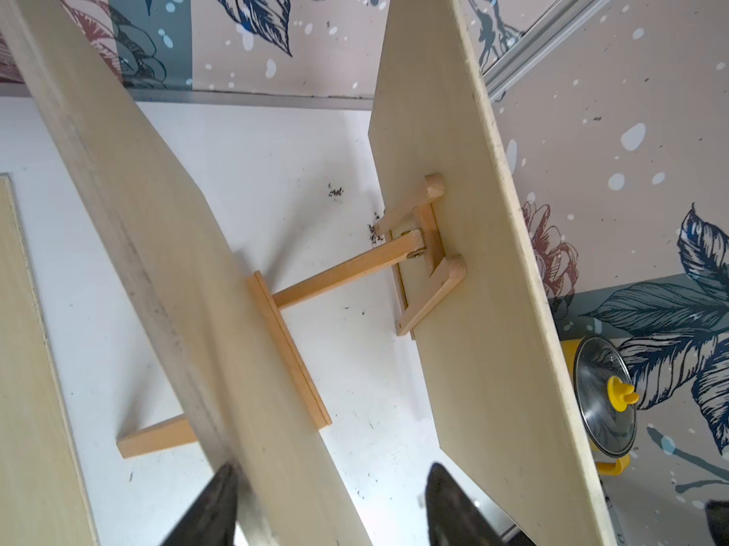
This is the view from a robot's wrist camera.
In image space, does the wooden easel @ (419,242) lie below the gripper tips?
no
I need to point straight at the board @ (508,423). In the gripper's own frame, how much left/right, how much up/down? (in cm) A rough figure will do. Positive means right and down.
(13, 11)
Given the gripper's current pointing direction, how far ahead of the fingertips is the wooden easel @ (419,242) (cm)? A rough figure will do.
23
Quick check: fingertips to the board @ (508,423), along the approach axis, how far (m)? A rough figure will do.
0.12
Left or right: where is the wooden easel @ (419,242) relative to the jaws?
right
